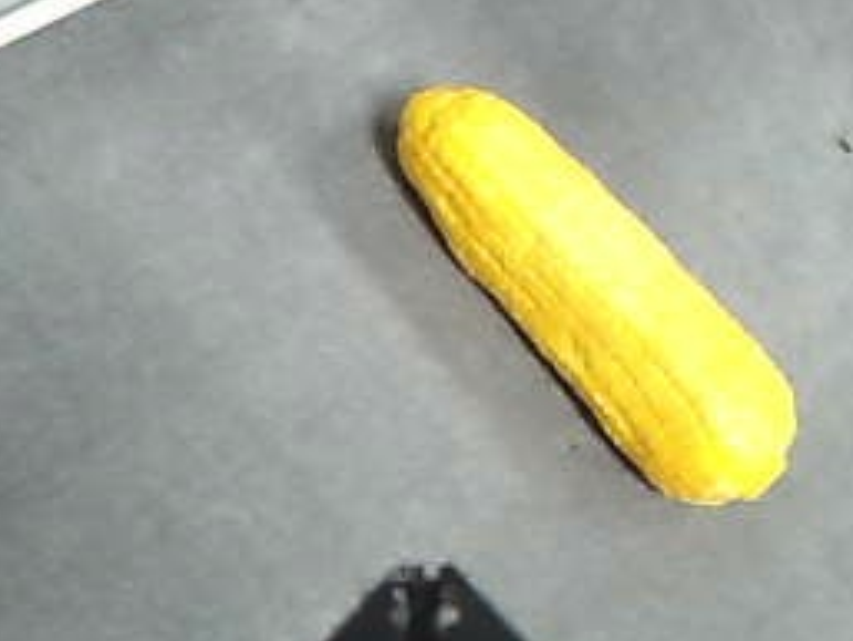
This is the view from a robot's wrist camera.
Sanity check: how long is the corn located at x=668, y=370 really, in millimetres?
My estimate is 133 mm.
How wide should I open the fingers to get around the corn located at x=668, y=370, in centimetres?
Around 4.2 cm, I'd say.
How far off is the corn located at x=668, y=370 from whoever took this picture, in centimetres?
About 37.1 cm from the camera.
